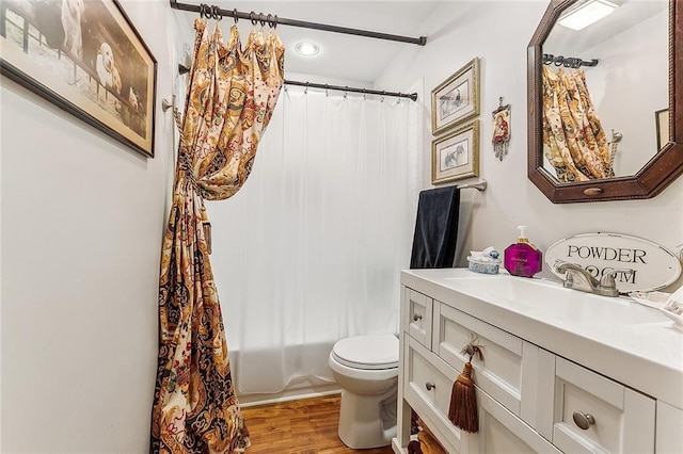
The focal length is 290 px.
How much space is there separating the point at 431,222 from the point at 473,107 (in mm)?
627

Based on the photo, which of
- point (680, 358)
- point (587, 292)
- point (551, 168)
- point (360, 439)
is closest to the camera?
point (680, 358)

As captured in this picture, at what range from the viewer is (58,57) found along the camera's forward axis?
1.99ft

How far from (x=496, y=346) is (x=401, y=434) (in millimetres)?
834

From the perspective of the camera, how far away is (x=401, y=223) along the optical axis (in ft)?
6.82

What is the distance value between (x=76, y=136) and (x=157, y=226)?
0.61 metres

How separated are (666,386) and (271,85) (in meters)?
1.61

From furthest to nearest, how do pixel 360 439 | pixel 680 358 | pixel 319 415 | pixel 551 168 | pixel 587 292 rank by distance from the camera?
pixel 319 415, pixel 360 439, pixel 551 168, pixel 587 292, pixel 680 358

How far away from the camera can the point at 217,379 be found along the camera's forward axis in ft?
4.52

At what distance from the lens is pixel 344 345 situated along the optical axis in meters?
1.69

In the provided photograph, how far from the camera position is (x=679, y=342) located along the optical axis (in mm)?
532

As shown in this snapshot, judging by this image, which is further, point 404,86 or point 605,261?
point 404,86

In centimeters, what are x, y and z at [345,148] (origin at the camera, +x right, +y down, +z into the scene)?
(3, -54, 201)

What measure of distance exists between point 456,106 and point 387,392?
5.21ft

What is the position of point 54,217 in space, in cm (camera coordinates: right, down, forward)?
(-60, -2, 62)

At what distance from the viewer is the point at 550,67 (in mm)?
1092

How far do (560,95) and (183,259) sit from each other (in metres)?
1.63

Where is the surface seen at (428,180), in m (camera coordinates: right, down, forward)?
(0.57, -0.30, 1.92)

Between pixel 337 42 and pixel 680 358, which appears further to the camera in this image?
pixel 337 42

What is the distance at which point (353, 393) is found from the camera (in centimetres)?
154

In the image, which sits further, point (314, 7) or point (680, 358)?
point (314, 7)

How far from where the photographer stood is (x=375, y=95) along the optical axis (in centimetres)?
214

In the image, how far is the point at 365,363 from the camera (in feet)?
4.88
